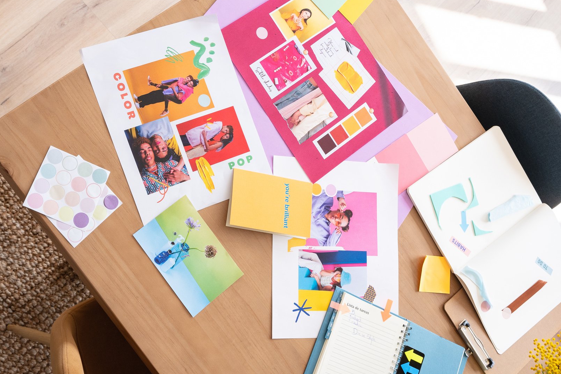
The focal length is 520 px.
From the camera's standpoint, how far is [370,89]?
3.72 ft

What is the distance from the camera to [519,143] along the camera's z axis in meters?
1.25

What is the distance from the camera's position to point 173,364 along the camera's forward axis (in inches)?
37.6

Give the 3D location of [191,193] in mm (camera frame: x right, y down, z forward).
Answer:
(-169, 11, 995)

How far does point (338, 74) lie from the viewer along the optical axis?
3.66 feet

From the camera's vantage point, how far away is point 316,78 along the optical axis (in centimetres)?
110

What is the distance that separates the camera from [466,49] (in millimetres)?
2065

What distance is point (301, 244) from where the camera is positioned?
1.04 m

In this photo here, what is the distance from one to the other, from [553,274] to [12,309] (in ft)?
4.87

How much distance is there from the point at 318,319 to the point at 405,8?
56.3 inches

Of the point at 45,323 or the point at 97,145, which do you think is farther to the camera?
the point at 45,323

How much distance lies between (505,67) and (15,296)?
6.40 feet

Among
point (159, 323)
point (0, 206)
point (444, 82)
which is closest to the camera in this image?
point (159, 323)

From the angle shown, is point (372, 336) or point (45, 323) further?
point (45, 323)

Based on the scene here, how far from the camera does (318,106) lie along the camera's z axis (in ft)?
3.59

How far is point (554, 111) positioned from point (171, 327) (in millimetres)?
953

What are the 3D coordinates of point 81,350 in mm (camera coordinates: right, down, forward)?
(-430, 350, 1155)

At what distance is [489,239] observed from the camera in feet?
3.79

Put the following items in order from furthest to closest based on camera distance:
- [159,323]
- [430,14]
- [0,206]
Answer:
[430,14], [0,206], [159,323]

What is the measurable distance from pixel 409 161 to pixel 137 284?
24.0 inches

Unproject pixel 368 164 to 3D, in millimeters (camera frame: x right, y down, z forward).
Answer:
(186, -48, 1102)

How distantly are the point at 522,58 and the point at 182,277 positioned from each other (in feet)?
5.79
